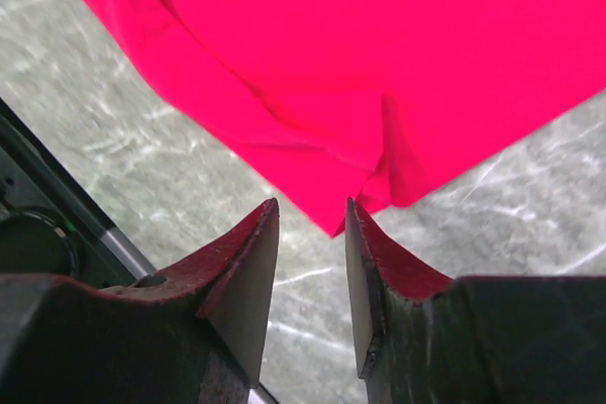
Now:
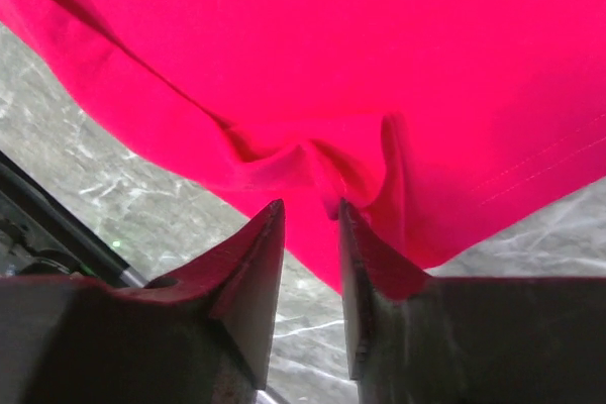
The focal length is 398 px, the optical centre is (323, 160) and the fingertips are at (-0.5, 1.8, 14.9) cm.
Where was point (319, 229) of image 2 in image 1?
[318, 186]
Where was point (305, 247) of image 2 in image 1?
[303, 196]
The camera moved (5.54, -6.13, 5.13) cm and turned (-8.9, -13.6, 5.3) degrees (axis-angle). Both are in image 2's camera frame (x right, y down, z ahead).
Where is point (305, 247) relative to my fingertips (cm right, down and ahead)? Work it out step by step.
Match in image 1: (303, 196)
Lens distortion: small
Without the rotation = (303, 196) rotated by (8.9, 13.6, -5.3) degrees = (399, 131)
Parallax in y = 131 - 247 = -116 px
Pixels from centre = 131 - 160 = -29 px
Depth = (focal length × move down - pixels from centre × move ahead) / parallax = (398 × (-6.13) - (-29) × 5.13) / (-116) = (-2439.74 - (-148.77)) / (-116) = -2290.97 / (-116) = 19.7 cm
Right of the camera = (x - centre x) × depth / focal length = (305 - 323) × 19.7 / 398 = -0.9 cm
Down from the camera = (y - centre y) × depth / focal length = (247 - 160) × 19.7 / 398 = 4.3 cm
Offset = (right, down, depth) - fingertips = (-0.9, 4.3, 19.7) - (-0.5, 1.8, 14.9) = (-0.4, 2.5, 4.8) cm
Between the fingers? no
